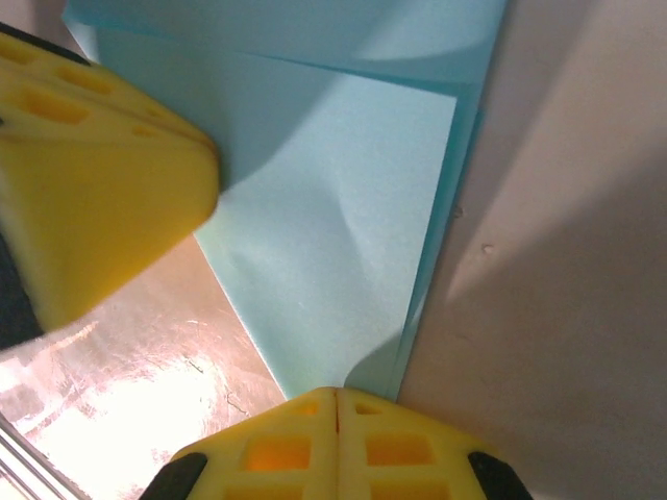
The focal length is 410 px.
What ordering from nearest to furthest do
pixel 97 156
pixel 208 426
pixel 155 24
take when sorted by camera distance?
pixel 97 156 → pixel 155 24 → pixel 208 426

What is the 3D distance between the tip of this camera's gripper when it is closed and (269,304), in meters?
0.028

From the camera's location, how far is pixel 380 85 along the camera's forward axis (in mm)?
66

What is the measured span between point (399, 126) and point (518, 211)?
0.023 metres

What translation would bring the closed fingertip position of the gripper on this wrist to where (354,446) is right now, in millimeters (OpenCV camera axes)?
(3, -4, -27)

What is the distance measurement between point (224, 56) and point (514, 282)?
6.7cm

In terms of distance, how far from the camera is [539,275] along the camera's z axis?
63 millimetres

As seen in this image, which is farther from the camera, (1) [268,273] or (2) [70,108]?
(1) [268,273]

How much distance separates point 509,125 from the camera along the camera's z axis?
59 millimetres

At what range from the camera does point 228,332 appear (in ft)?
0.345

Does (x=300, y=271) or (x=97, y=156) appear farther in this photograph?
(x=300, y=271)

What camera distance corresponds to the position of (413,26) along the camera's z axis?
2.38 inches

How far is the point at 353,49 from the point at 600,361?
63 mm

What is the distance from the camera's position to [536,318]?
2.57 inches

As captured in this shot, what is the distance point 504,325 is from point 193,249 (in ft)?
0.238

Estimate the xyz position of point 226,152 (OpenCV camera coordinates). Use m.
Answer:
(-0.022, -0.021, 0.086)

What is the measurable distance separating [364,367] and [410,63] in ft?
0.190

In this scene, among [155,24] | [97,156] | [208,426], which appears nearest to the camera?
[97,156]

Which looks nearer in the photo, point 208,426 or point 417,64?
point 417,64

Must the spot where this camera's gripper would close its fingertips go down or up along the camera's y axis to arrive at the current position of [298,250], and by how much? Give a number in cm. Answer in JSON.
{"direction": "up", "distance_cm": 3.6}

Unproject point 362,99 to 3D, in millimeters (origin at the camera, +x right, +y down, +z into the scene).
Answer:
(5, -26, 68)

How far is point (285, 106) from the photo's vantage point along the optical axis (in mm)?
75

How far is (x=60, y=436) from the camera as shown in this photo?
19.2cm

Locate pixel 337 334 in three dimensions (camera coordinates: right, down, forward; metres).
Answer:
(0.001, 0.017, 0.087)

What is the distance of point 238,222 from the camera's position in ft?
0.297

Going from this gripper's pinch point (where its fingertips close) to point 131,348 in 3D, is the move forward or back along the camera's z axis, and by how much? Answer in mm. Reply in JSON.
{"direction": "forward", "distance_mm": 39}

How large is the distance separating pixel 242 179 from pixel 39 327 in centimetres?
4.5
